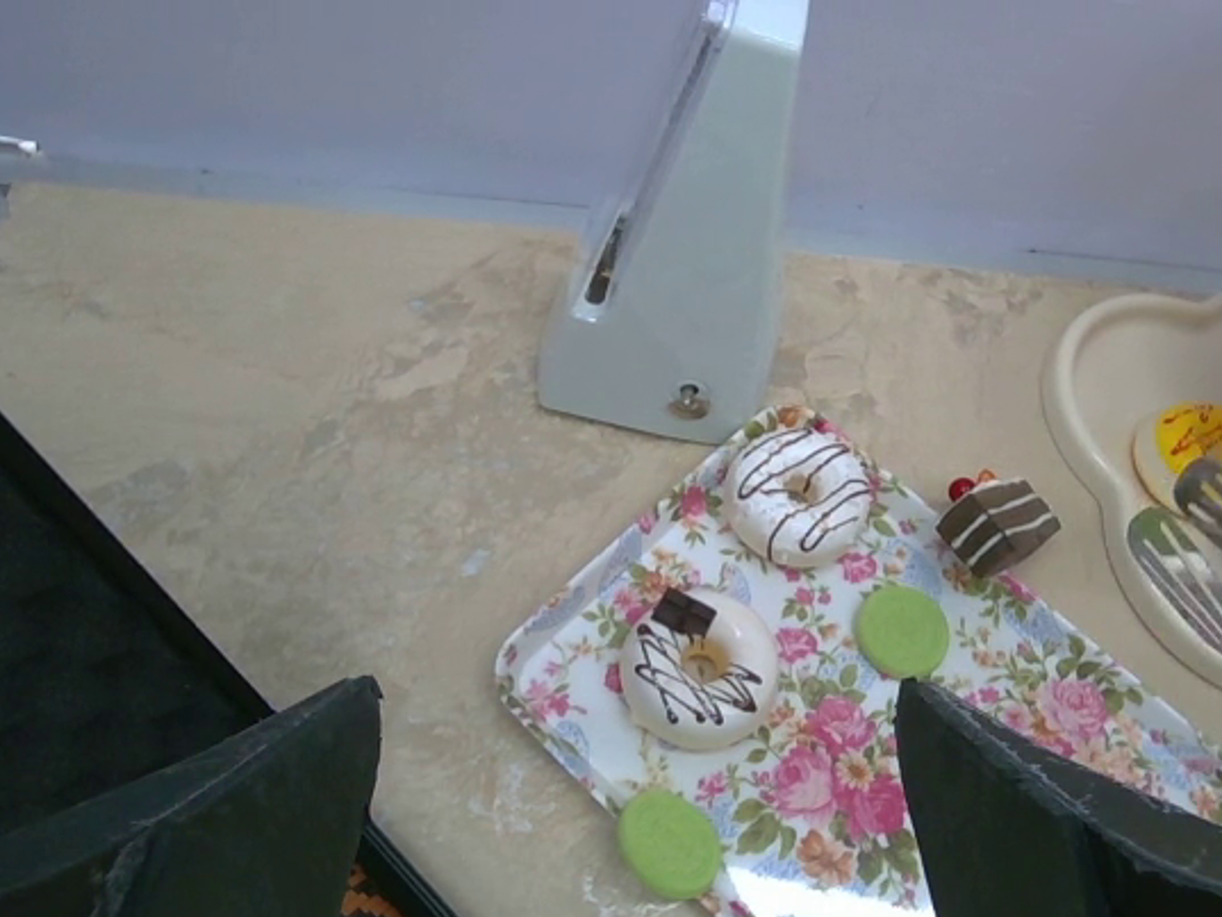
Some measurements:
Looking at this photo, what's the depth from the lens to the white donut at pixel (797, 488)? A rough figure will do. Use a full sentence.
In this image, the depth of the white donut at pixel (797, 488) is roughly 16 inches.
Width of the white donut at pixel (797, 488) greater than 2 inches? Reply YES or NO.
YES
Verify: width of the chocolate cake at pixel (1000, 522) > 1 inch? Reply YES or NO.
YES
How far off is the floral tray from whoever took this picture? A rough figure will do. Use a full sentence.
From the lens, the floral tray is about 14 inches away.
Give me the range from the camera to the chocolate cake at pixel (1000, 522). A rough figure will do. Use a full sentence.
From the lens, the chocolate cake at pixel (1000, 522) is about 16 inches away.
